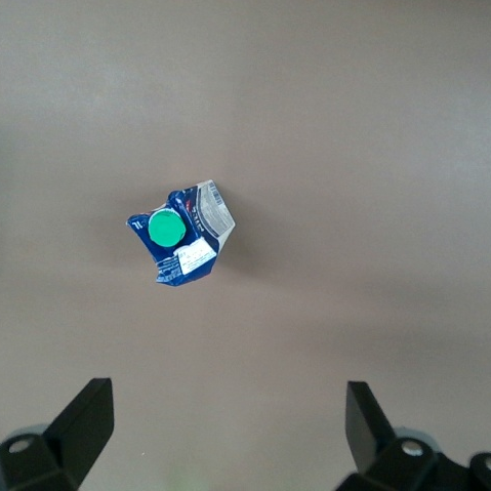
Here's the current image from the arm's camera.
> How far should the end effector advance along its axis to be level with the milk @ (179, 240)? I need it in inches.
Roughly 7.5 inches ahead of the tips.
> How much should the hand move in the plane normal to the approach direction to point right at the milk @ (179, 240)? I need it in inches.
In the gripper frame, pointing the fingers straight at the milk @ (179, 240) calls for a shift of 2.3 inches to the left and 1.7 inches up.
